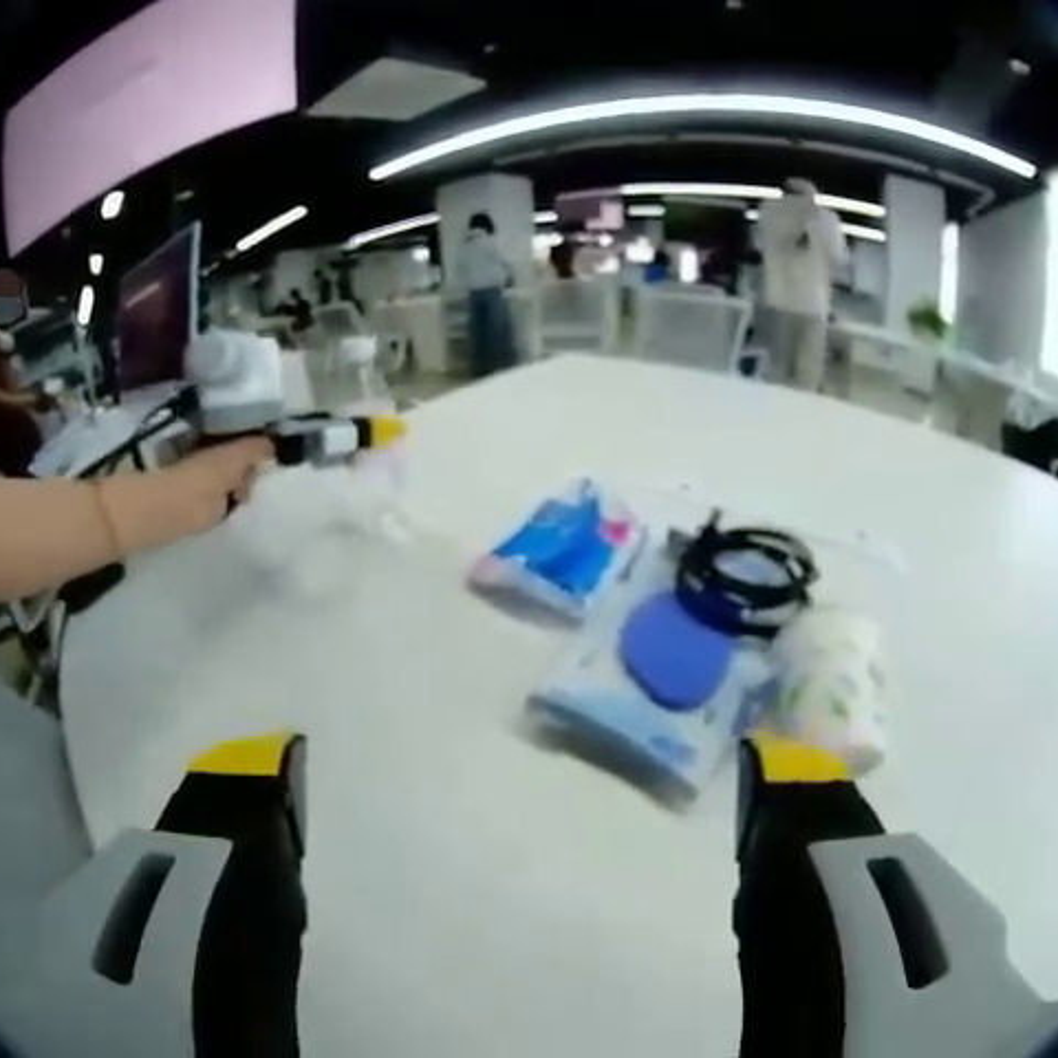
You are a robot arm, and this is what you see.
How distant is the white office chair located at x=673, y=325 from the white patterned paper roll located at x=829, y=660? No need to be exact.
60 inches
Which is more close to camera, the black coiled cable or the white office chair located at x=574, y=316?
the black coiled cable
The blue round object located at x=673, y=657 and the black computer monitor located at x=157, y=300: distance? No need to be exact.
31 inches
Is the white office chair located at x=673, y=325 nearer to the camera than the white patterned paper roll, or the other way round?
the white patterned paper roll
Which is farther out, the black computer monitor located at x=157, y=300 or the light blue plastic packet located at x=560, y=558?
the black computer monitor
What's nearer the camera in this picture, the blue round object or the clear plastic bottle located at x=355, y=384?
the blue round object
